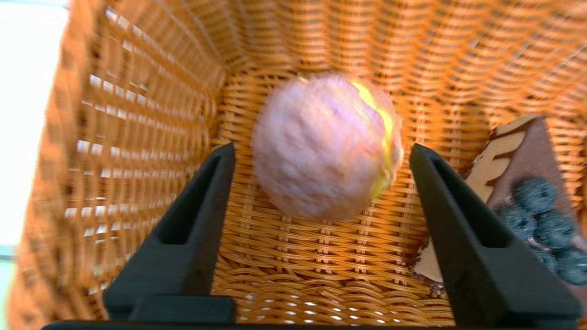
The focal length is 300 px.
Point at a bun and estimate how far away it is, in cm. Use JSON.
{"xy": [325, 146], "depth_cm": 12.5}
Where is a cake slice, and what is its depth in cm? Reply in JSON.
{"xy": [528, 201], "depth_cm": 13.2}
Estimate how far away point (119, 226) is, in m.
0.13
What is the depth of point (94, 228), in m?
0.12
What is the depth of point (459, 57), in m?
0.16
